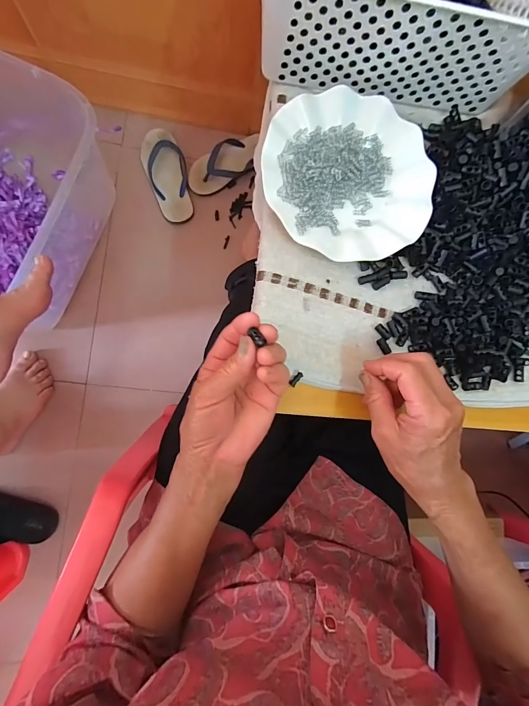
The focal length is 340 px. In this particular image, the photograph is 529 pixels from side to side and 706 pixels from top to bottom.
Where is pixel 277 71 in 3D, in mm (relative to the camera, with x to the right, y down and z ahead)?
(14, -297, 356)

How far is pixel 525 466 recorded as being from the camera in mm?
855

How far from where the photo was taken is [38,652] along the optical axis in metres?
0.303

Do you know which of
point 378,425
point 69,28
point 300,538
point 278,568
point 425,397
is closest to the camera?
point 425,397

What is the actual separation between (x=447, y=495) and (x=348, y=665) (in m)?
0.155

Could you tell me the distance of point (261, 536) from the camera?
14.86 inches

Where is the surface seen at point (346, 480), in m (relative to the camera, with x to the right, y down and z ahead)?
(0.103, 0.160, 0.423)

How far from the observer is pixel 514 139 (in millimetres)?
346

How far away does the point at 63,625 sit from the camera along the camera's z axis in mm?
310

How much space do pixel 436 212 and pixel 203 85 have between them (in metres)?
0.711

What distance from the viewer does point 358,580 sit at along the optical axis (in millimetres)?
383

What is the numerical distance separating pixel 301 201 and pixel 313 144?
2.72 inches

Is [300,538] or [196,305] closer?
[300,538]

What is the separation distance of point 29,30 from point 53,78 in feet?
0.680

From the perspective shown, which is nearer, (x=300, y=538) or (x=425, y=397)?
(x=425, y=397)

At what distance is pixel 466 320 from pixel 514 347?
68 mm

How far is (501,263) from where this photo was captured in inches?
14.64

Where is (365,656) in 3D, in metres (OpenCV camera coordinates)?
(0.081, 0.244, 0.273)

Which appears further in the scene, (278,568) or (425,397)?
(278,568)

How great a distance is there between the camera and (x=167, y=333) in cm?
92.8

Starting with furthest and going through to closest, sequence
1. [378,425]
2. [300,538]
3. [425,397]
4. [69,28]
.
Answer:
[69,28] > [300,538] > [378,425] > [425,397]

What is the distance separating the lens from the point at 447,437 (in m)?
0.265

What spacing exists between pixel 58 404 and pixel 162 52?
2.570 ft
